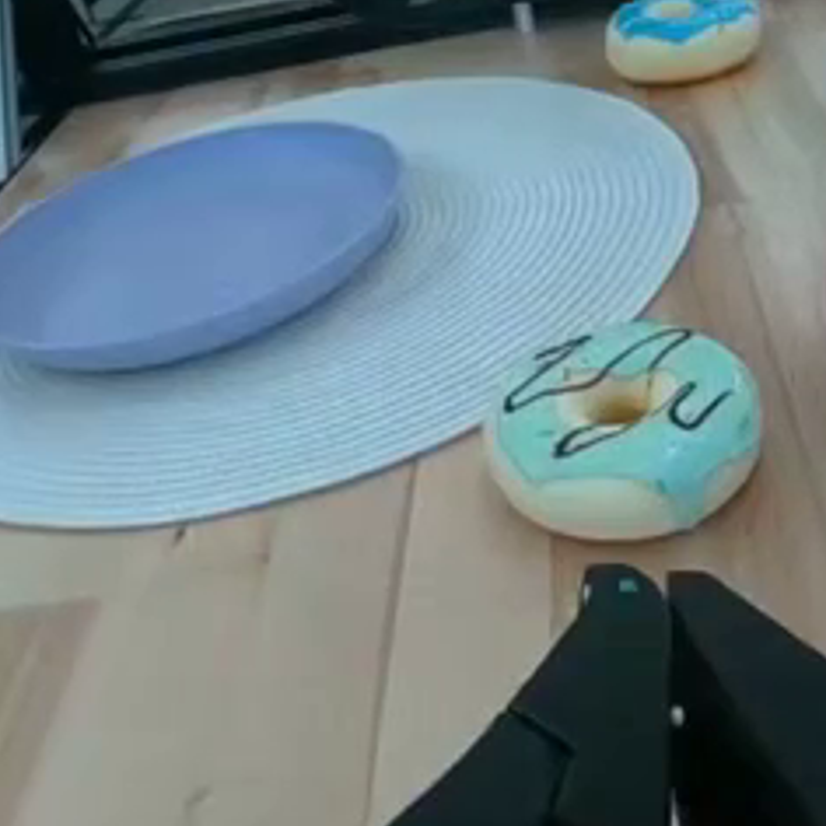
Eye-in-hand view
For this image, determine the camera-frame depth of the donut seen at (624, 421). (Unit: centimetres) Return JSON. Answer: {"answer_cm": 33.1}
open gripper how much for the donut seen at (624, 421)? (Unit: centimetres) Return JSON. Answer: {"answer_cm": 7.6}
